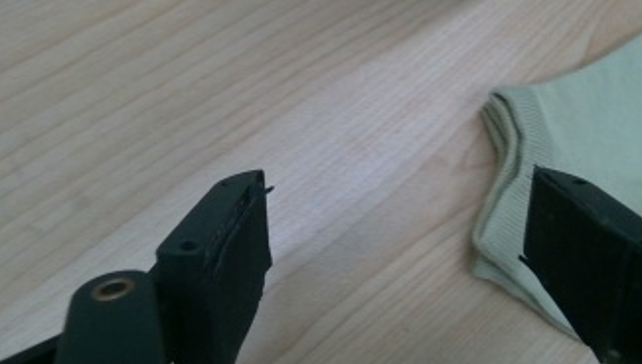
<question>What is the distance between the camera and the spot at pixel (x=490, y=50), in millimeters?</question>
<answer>172mm</answer>
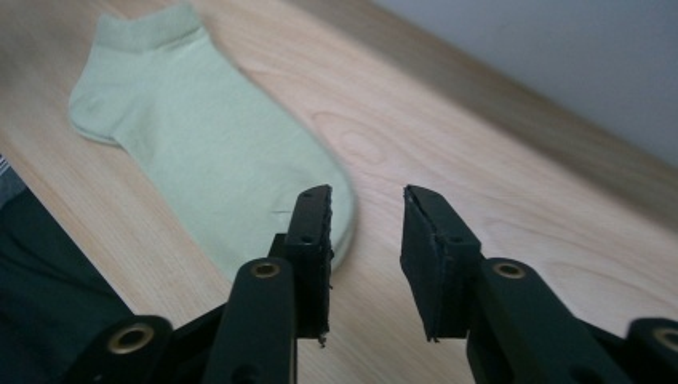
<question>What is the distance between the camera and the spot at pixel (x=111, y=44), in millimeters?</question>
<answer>227mm</answer>
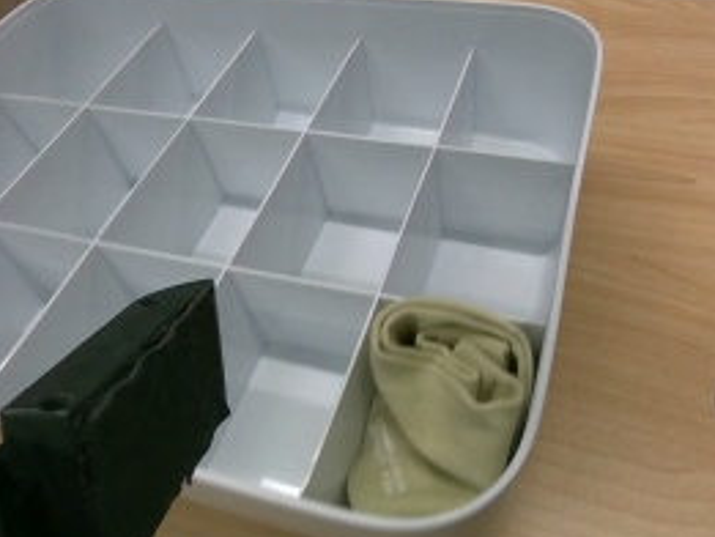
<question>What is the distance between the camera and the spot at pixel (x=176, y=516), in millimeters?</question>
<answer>235mm</answer>
